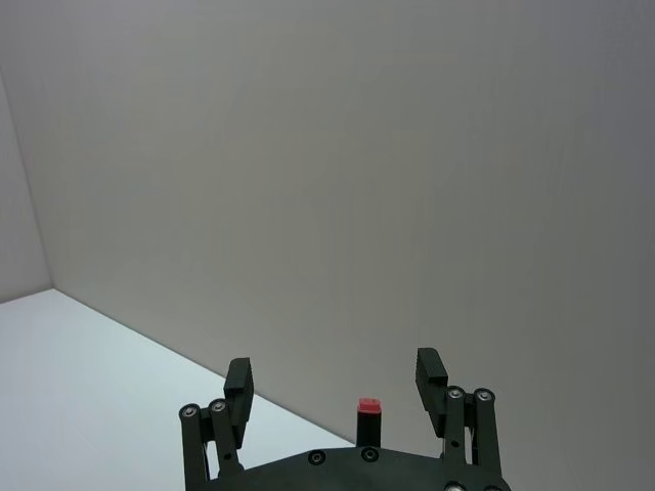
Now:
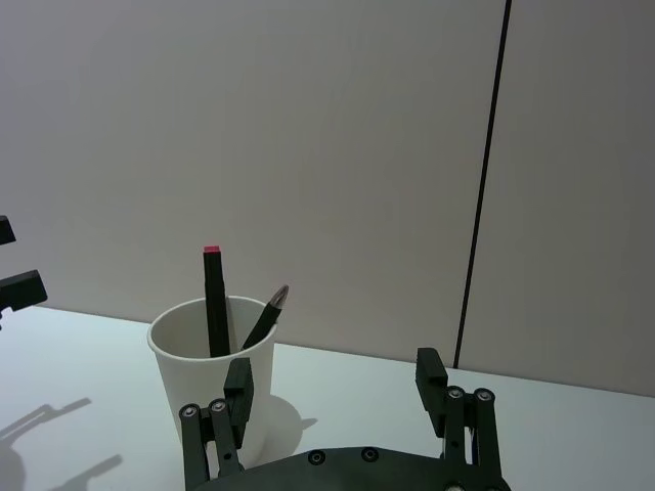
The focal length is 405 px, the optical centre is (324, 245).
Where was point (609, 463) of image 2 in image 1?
out of view
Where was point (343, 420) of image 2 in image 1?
out of view
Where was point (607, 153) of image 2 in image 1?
out of view
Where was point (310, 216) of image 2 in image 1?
[512, 344]
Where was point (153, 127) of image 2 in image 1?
[317, 201]
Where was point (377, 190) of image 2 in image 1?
[639, 333]
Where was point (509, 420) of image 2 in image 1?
out of view
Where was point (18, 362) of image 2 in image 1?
[162, 435]
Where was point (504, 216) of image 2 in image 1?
out of view
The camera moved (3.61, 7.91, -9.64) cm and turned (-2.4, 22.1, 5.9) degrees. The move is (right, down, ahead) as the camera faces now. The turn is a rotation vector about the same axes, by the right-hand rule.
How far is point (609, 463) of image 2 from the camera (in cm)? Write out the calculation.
Same point in image 1: out of view, so can't triangulate
Depth ≈ 31.3 cm
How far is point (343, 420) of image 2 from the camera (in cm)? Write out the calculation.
Same point in image 1: out of view, so can't triangulate
Depth ≈ 35.6 cm
